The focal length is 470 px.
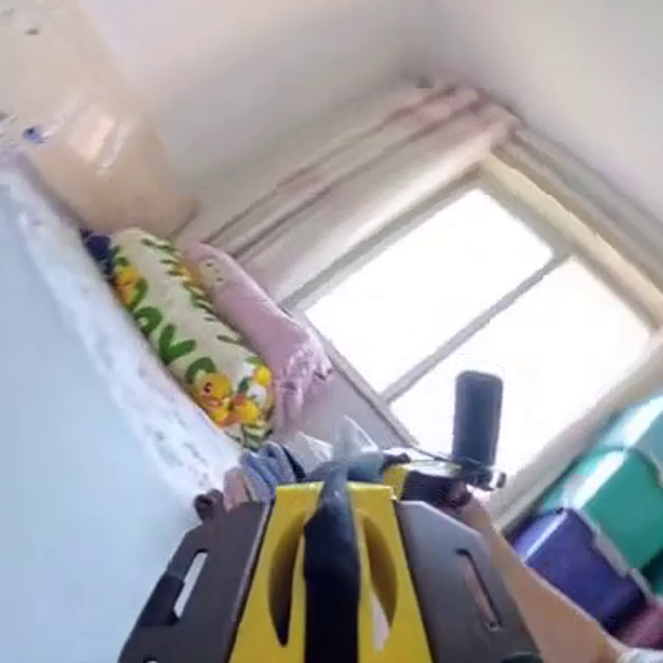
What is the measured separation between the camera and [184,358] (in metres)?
1.577

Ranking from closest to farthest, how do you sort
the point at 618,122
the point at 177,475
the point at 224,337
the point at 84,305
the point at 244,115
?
the point at 177,475 < the point at 84,305 < the point at 224,337 < the point at 618,122 < the point at 244,115

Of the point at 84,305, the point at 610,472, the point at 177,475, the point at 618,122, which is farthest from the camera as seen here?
the point at 618,122

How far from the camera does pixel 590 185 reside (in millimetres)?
2486

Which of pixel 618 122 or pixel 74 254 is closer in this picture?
pixel 74 254

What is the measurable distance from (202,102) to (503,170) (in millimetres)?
1766

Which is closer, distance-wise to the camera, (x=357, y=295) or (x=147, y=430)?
(x=147, y=430)

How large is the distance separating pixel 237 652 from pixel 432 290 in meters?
2.637

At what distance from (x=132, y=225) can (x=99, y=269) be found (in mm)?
692

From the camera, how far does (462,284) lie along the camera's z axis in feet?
8.576

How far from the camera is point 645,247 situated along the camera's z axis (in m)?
2.280

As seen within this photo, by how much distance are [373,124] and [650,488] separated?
8.075 ft

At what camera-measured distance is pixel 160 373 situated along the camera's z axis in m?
1.341

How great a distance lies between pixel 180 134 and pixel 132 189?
1.278 ft

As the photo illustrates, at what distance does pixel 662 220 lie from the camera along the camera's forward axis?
2255 millimetres

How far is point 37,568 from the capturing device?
0.815ft

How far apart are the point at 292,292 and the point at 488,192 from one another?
1.430 metres

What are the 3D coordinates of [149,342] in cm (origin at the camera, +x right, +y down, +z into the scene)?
(-65.0, 1.5, 162.3)

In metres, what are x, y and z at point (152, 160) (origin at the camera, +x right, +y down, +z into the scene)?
(-0.919, -0.943, 2.364)

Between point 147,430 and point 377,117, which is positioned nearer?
point 147,430

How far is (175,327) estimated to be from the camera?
1644 millimetres

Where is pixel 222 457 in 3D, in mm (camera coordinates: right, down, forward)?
(-295, 327, 1199)

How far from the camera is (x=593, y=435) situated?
68.94 inches
